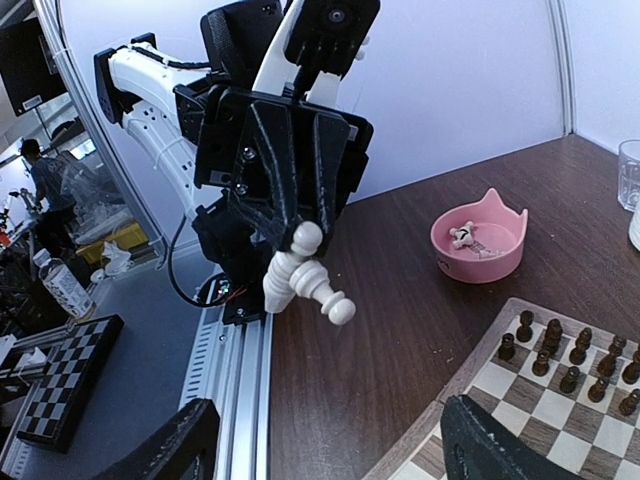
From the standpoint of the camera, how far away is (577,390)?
213 millimetres

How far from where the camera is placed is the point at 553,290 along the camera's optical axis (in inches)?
13.15

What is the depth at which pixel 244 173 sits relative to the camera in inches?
6.82

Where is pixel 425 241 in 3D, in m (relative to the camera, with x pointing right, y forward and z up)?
(0.150, 0.492, -0.007)

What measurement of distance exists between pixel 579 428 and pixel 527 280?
0.21 metres

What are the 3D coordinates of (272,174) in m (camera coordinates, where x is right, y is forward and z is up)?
(-0.023, 0.144, 0.027)

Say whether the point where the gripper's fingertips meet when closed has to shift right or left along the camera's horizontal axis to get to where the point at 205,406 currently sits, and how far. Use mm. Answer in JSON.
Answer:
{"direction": "left", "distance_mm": 37}

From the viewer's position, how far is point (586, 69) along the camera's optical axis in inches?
20.38

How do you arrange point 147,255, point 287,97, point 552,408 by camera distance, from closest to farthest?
1. point 287,97
2. point 552,408
3. point 147,255

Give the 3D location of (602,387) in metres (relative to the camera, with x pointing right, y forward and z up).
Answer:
(0.220, 0.187, -0.119)

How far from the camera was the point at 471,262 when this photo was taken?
0.37 meters

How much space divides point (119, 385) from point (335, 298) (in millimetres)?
480

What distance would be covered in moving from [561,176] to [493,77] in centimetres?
25.9

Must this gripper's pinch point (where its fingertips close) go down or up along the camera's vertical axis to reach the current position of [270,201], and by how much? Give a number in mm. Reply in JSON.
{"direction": "up", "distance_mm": 73}

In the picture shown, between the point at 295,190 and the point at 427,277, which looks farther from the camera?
the point at 427,277

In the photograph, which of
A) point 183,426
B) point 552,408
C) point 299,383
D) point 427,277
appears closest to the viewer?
point 183,426

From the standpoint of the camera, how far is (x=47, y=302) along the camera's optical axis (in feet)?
7.05

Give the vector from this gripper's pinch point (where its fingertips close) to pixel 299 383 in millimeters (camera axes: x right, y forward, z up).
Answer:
(-30, 266, -110)

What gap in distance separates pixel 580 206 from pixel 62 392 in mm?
884

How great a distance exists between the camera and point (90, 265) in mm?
869

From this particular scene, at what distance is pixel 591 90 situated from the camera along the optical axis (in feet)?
1.74

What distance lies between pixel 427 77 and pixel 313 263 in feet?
1.97

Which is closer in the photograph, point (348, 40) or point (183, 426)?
point (183, 426)

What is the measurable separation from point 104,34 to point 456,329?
30.63 inches

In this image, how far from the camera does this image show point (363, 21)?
0.14 meters

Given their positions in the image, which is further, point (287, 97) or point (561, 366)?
point (561, 366)

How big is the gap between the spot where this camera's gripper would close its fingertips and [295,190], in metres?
0.09
